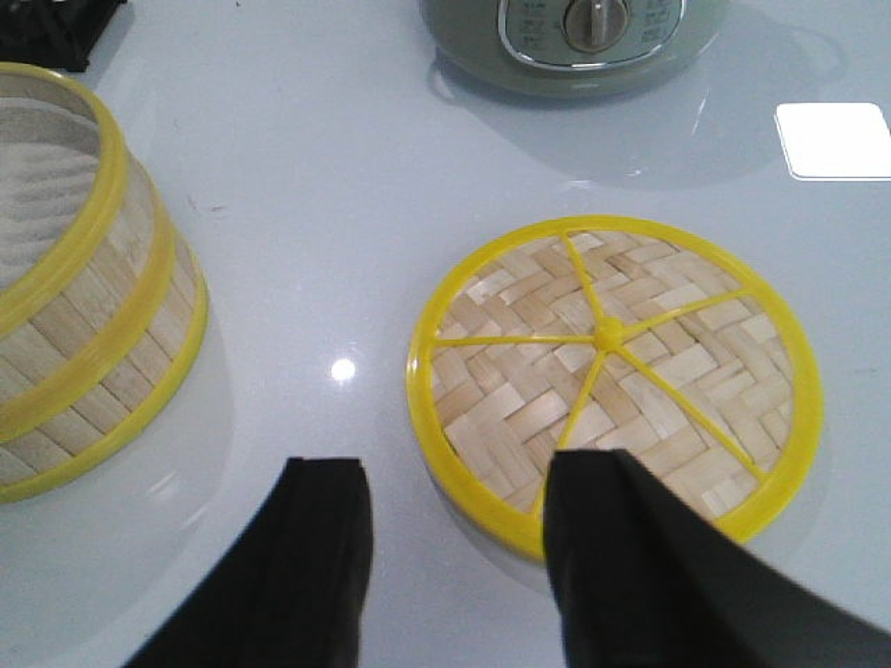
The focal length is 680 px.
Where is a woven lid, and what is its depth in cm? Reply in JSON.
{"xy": [602, 333], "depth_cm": 35.9}
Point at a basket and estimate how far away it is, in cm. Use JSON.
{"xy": [103, 295], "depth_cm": 34.0}
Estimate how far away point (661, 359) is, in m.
0.35
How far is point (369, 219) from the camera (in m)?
0.48
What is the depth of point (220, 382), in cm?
40.9
